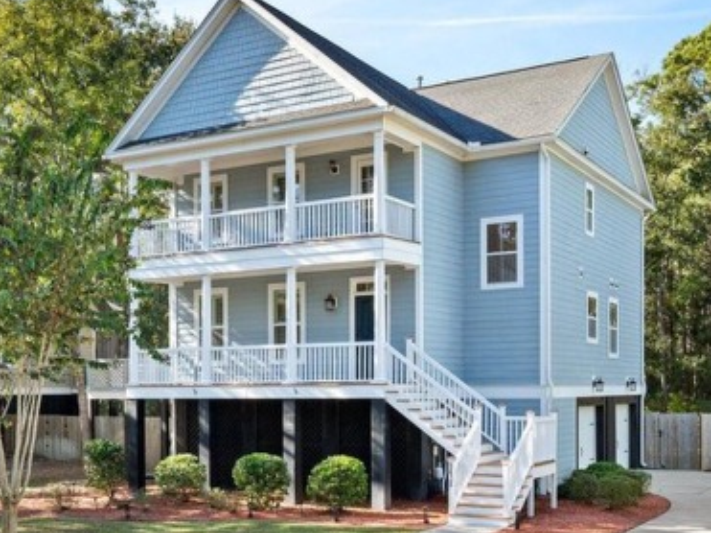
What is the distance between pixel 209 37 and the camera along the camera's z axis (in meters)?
20.3

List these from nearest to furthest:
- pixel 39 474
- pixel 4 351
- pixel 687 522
pixel 4 351 < pixel 687 522 < pixel 39 474

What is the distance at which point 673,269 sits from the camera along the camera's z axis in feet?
136

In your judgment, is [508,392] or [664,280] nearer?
[508,392]

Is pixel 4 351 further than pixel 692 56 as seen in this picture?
No

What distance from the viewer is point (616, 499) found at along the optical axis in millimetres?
15389

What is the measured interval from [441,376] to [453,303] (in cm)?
193

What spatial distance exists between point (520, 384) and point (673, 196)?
19772 millimetres

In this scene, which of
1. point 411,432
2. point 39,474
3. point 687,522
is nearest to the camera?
point 687,522

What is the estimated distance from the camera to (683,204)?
34.5 m

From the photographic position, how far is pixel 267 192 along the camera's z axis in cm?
1997

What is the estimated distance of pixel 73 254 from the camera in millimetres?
9884

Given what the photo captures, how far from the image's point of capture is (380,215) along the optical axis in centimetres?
1672

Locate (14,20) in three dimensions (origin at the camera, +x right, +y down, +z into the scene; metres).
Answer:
(-9.01, -6.45, 24.43)

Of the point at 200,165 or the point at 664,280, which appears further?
the point at 664,280

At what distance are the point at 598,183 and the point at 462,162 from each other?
14.3 ft

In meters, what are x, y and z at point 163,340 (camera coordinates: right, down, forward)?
(-4.42, 1.75, 20.38)

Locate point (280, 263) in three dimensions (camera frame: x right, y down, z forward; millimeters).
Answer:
(-1475, -22, 17638)

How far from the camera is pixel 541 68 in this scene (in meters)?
22.7

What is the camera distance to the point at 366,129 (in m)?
17.0

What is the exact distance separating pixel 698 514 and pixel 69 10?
2024cm

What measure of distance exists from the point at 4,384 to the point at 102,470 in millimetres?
7516

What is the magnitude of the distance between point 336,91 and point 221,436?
7650mm
